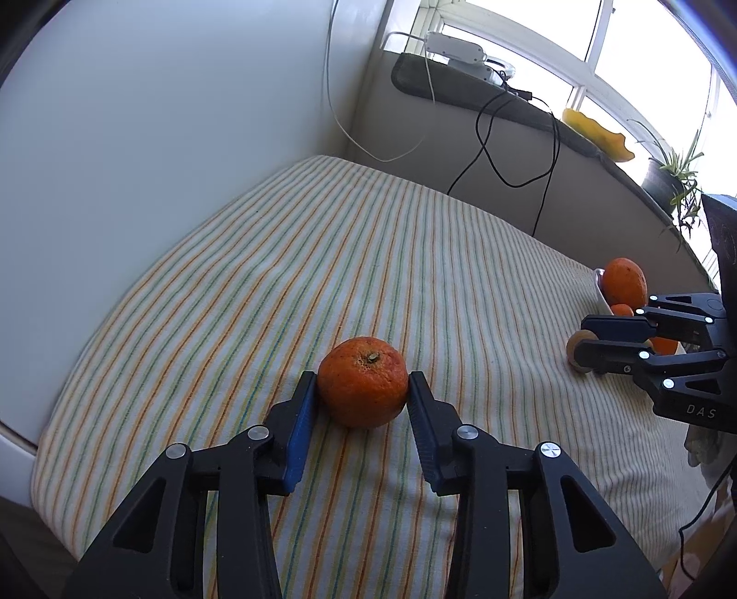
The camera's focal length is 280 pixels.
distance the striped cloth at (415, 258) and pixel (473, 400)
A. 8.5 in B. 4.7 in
B
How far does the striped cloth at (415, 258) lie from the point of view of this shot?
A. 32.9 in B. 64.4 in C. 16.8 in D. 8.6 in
D
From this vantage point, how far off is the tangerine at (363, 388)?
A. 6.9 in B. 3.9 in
B
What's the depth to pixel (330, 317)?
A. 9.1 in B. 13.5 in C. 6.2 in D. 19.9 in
C
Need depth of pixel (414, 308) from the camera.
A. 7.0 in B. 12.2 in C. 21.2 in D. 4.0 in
A
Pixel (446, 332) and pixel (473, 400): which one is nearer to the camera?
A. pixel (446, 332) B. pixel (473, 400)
B
